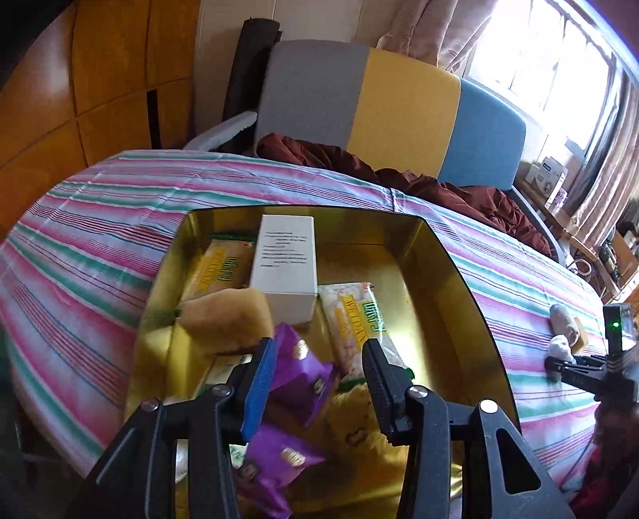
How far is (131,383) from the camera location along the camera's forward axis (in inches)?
4.47

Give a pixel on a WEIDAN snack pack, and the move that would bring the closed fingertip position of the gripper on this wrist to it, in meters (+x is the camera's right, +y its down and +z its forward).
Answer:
(356, 315), offset (0.033, -0.003, 0.075)

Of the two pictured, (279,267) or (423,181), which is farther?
(423,181)

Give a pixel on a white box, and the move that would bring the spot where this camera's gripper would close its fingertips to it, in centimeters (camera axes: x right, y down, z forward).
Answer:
(286, 260), offset (-2.5, -5.0, 6.8)

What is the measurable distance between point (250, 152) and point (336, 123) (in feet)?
1.207

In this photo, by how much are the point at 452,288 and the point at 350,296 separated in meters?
0.110

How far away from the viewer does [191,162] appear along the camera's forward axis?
41.6 cm

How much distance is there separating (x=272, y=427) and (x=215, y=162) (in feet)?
1.532

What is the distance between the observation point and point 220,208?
0.241 meters

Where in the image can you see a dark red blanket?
(439, 188)

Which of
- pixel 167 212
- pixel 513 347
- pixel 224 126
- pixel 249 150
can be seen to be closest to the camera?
pixel 513 347

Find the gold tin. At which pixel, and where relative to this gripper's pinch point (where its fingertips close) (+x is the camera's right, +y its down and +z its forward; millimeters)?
(459, 280), offset (141, -34, 84)

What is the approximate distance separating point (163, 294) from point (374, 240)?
0.242 metres

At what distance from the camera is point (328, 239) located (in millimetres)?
292

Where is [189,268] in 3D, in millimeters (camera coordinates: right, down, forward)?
(-137, -11, 236)

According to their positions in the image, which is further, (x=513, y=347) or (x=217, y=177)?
(x=217, y=177)

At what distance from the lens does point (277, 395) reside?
0.463 ft

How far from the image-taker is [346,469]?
0.141m

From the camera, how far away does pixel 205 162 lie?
1.373 feet

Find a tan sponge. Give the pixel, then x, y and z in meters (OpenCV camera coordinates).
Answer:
(228, 323), at (-0.054, 0.027, 0.140)

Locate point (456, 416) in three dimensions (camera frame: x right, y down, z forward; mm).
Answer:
(46, 46, 63)

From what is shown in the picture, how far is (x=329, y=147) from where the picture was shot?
52.8 centimetres
